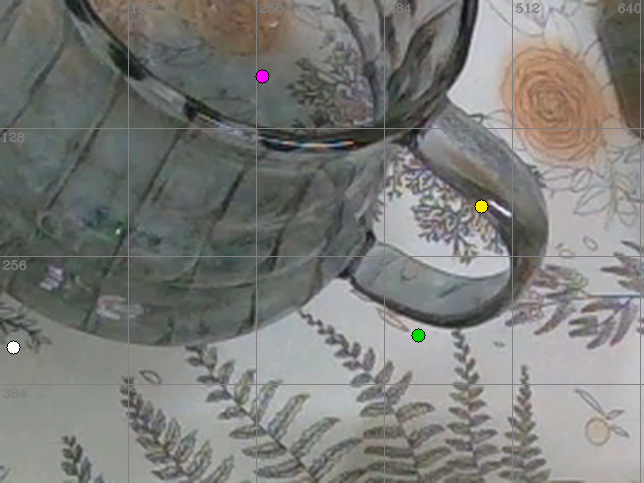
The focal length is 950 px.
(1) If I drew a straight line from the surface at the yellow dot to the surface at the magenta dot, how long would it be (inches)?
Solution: 4.1 inches
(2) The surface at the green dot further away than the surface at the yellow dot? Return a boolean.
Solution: True
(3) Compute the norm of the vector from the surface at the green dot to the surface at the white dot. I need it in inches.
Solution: 4.0 inches
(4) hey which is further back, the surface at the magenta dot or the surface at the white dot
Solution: The surface at the magenta dot
